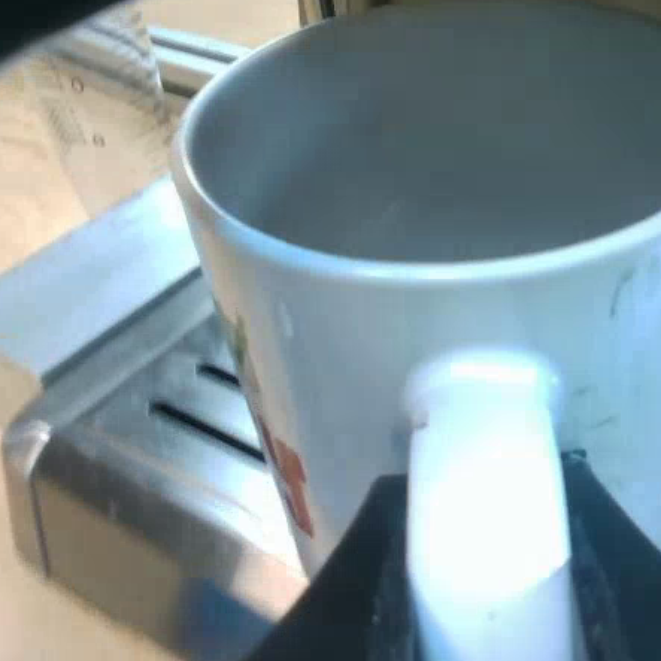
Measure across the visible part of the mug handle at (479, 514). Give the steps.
True size ≈ 1.6 cm
Endpoints: (406, 522), (566, 506)
Size in the image = √((566 − 406)² + (522 − 506)²) = 161 px
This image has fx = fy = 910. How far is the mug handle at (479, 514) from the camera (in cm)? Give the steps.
Distance = focal length × true size / size in the image = 910 × 1.6 / 161 = 9.0 cm
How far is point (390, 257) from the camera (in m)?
0.174
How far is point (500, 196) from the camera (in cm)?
17.5
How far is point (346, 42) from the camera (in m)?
0.156
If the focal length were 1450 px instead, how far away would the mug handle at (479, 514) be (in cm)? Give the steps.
Distance = focal length × true size / size in the image = 1450 × 1.6 / 161 = 14.4 cm
